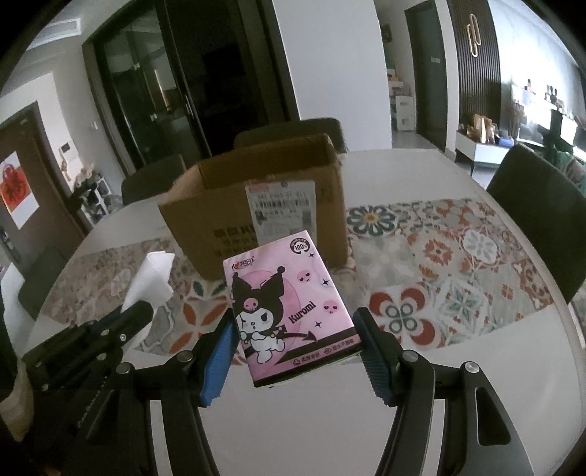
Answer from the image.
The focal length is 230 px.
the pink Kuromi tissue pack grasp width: 49 mm
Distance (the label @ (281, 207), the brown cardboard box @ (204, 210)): 94 mm
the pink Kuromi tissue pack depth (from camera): 97 mm
